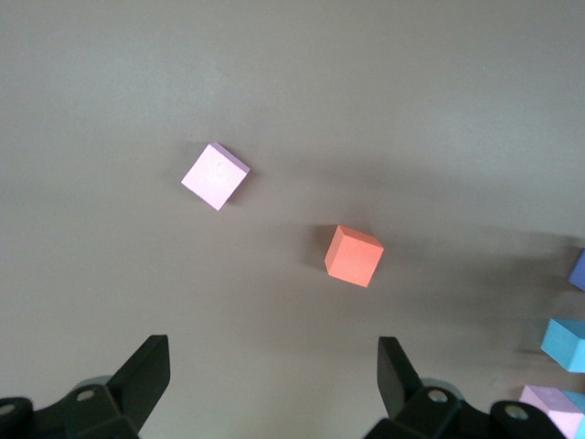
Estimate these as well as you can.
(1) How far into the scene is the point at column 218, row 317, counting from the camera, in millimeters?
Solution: ~571 millimeters.
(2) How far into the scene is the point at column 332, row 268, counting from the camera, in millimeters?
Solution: ~494 millimeters.
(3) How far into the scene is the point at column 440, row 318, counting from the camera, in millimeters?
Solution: ~588 millimeters.
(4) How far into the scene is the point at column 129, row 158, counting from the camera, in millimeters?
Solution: ~502 millimeters.
